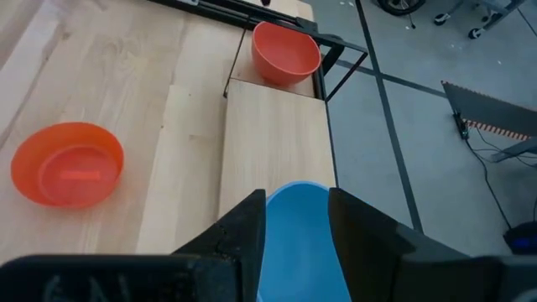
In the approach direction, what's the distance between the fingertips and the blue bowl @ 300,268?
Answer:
171 mm from the fingertips.
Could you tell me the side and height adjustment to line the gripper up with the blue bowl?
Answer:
Move the gripper 28 mm right and 200 mm down.
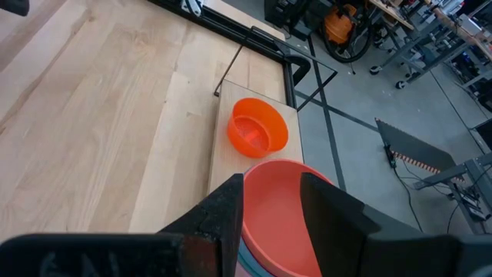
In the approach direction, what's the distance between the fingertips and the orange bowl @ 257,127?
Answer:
382 mm from the fingertips.
